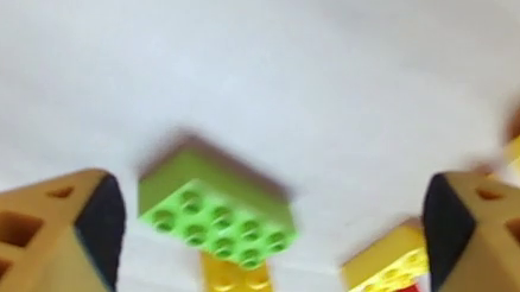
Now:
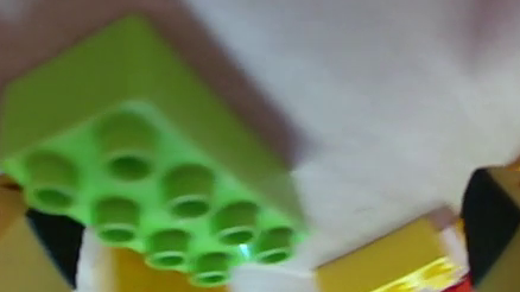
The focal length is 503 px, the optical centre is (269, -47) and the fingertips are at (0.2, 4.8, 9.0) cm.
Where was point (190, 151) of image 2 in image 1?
[220, 197]
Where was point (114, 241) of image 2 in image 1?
[195, 245]
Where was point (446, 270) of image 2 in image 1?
[421, 261]
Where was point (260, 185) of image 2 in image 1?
[263, 210]
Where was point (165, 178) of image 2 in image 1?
[212, 210]
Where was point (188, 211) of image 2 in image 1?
[222, 225]
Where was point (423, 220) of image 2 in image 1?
[401, 226]
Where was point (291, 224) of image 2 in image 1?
[283, 229]
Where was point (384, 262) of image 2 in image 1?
[379, 256]
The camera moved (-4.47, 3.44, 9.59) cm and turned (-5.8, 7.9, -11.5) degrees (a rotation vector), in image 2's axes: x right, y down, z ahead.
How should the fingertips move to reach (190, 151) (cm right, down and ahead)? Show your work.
Match in image 1: (220, 197)
Lens distortion: too large to triangulate
Depth ≈ 7.1 cm
Right of the camera ≈ -1.2 cm
Down from the camera ≈ 3.0 cm
Offset = (right, down, depth) − fingertips = (-1.2, 3.0, 7.1) − (0.2, 4.8, 9.0) = (-1.4, -1.8, -1.9) cm
Between the fingers? no
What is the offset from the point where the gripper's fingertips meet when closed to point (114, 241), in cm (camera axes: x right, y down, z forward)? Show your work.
Match in image 1: (195, 245)
Lens distortion: too large to triangulate
Depth ≈ 7.6 cm
Right of the camera ≈ -2.8 cm
Down from the camera ≈ 5.2 cm
Offset = (right, down, depth) − fingertips = (-2.8, 5.2, 7.6) − (0.2, 4.8, 9.0) = (-3.0, 0.4, -1.4) cm
Between the fingers? maybe
